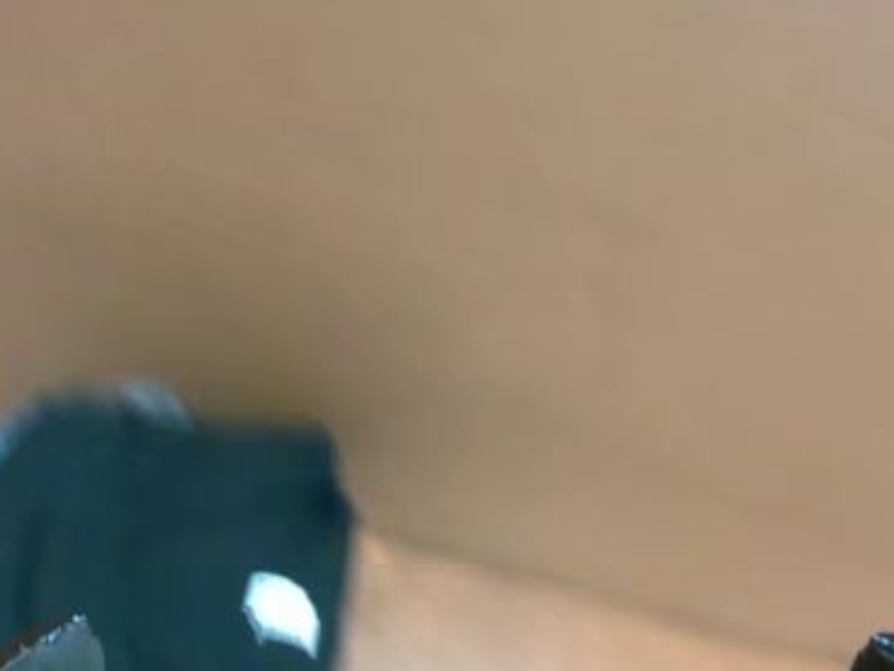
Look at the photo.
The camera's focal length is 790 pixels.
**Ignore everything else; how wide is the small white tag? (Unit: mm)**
43

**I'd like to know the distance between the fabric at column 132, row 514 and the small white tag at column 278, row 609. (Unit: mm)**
101

